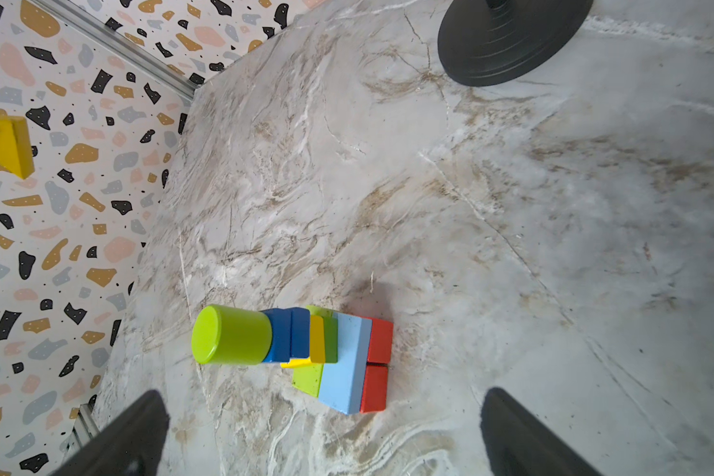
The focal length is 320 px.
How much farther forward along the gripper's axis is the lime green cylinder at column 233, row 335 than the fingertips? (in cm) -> roughly 7.2 centimeters
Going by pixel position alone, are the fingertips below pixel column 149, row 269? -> yes
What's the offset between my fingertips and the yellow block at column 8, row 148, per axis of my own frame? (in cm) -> left: 23.0 centimeters; up: 2.5 centimeters; forward: 17.7 centimeters
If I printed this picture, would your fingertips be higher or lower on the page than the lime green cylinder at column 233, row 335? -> lower
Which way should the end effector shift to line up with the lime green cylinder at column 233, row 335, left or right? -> left
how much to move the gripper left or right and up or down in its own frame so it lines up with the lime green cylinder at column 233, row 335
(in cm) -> left: 4.8 centimeters; down: 4.6 centimeters
